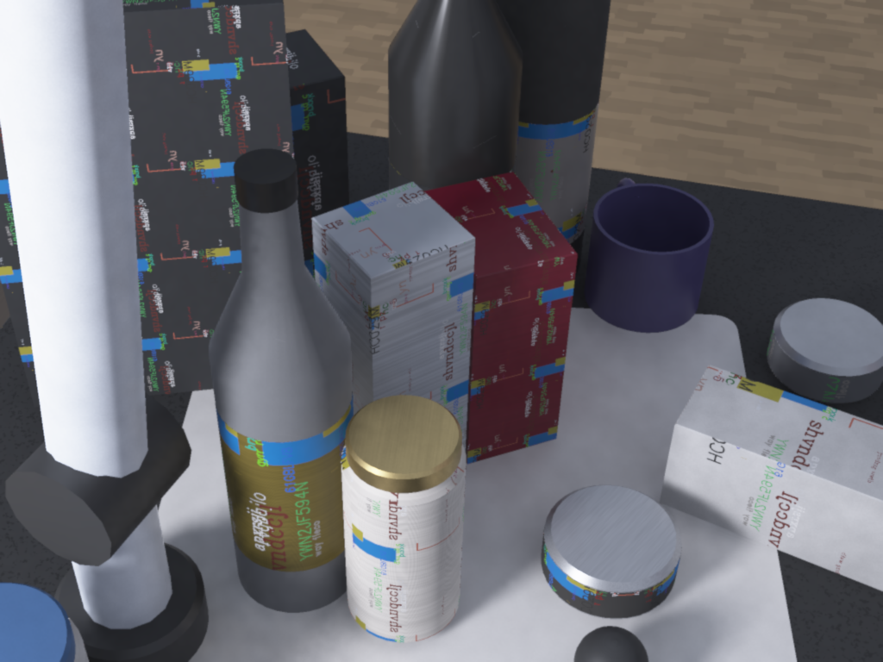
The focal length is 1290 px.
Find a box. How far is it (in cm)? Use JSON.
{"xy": [513, 314], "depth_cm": 80.6}
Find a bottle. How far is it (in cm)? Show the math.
Pixel: (281, 401)
Endpoints: (213, 384), (351, 376)
Size in pixels = √((351 - 213)² + (384 - 376)²) = 138 px
Real size ≈ 7.3 cm
Distance = focal length × real size / size in pixels = 1290 × 7.3 / 138 = 68.2 cm
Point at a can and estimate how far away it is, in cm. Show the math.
Pixel: (610, 552)
Endpoints: (543, 538), (678, 565)
Size in pixels = √((678 - 543)² + (565 - 538)²) = 138 px
Real size ≈ 8.2 cm
Distance = focal length × real size / size in pixels = 1290 × 8.2 / 138 = 76.7 cm
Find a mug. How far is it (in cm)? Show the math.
Pixel: (643, 276)
Endpoints: (631, 330), (660, 184)
Size in pixels = √((660 - 631)² + (330 - 184)²) = 149 px
Real size ≈ 11.8 cm
Distance = focal length × real size / size in pixels = 1290 × 11.8 / 149 = 102.2 cm
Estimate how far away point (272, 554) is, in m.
0.753
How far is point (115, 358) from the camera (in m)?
0.598
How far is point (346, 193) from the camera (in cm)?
93.5
